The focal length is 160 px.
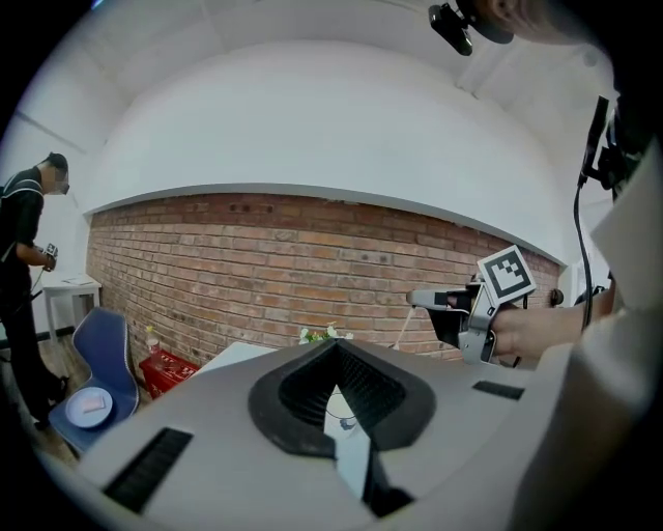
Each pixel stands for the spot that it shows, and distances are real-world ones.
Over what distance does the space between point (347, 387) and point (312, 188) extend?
58.9 centimetres

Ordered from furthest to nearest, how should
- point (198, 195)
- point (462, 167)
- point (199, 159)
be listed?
point (198, 195) > point (462, 167) > point (199, 159)

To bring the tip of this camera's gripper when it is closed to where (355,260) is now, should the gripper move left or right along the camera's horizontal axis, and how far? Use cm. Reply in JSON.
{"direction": "right", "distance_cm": 9.7}

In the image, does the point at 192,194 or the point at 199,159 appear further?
the point at 192,194

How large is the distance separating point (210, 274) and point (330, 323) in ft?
1.979

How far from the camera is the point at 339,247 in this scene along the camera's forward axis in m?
0.663

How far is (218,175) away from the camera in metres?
0.511

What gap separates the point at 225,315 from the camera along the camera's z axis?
0.627 m

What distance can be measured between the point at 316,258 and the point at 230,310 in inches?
18.27

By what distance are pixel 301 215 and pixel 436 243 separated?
0.658m

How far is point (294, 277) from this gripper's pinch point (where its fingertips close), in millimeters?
563

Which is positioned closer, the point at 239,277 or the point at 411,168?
the point at 411,168

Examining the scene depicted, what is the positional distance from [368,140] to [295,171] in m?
0.332

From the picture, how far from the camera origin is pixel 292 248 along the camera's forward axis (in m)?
0.654

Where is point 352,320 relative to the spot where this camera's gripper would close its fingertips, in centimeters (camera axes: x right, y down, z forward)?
(8.5, 19.4, 54.2)

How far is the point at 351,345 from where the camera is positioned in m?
0.096

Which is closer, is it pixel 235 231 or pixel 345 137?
pixel 345 137

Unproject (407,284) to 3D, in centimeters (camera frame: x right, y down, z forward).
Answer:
(34.8, 9.5, 66.9)

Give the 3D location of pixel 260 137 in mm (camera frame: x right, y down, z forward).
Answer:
(-300, -538, 523)

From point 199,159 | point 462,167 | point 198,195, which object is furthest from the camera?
point 198,195

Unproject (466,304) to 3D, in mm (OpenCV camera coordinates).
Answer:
(190, 57, 176)

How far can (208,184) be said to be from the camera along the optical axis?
20.03 inches

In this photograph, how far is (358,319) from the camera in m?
0.653

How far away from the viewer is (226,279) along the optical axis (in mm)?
635

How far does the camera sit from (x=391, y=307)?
0.661m

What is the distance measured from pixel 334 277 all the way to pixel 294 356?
22.63 inches

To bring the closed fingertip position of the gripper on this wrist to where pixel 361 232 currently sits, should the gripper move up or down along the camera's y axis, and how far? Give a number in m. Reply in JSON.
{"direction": "up", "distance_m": 0.190}
